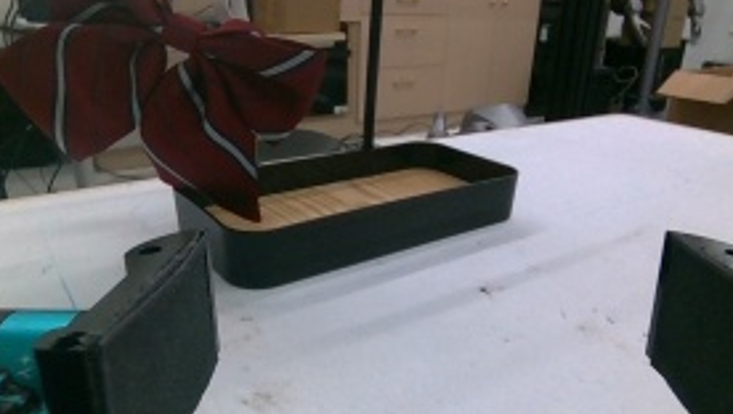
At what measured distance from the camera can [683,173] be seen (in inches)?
19.20

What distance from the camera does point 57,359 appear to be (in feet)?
0.204

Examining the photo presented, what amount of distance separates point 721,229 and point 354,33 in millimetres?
2414

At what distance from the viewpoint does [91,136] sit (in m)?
0.285

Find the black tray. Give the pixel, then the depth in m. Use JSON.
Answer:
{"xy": [373, 237], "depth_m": 0.306}

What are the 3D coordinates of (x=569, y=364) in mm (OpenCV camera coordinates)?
(81, 63, 225)

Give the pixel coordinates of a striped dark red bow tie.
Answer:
[163,83]

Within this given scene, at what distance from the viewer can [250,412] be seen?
19.5 cm

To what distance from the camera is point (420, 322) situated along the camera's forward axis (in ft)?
0.828

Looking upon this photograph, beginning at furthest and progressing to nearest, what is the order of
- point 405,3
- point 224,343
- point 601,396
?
point 405,3 → point 224,343 → point 601,396

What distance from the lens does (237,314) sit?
25.5 centimetres

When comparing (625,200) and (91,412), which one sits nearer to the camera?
(91,412)

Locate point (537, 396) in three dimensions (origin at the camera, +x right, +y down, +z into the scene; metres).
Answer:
(0.063, 0.070, 0.206)

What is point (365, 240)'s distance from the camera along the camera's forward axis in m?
0.303

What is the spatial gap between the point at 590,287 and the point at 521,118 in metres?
2.410

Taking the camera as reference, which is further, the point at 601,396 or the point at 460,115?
the point at 460,115

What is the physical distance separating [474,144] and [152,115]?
345 mm

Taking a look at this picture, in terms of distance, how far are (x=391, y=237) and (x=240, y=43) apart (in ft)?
0.409

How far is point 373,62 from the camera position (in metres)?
0.388
